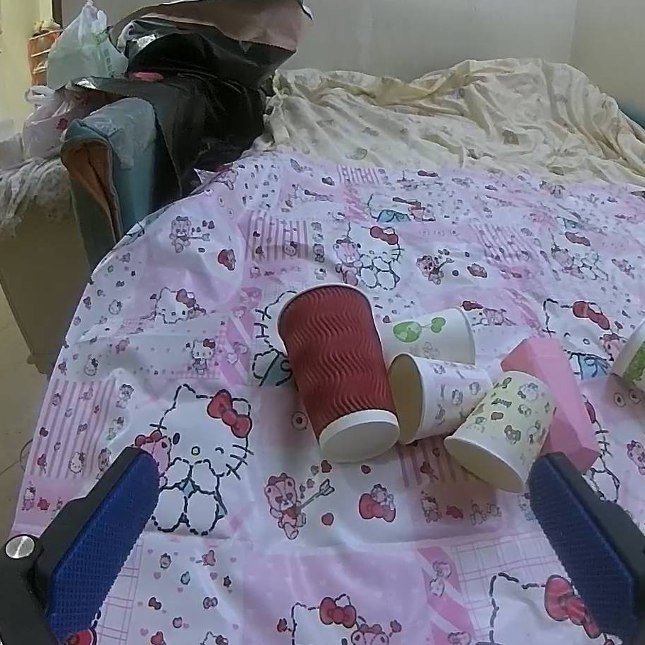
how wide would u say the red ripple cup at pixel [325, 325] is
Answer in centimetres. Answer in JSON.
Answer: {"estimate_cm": 6.9}
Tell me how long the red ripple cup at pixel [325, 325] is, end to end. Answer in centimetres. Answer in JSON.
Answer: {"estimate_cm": 14.4}
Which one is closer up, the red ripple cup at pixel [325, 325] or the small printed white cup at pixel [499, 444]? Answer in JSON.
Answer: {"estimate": "small printed white cup"}
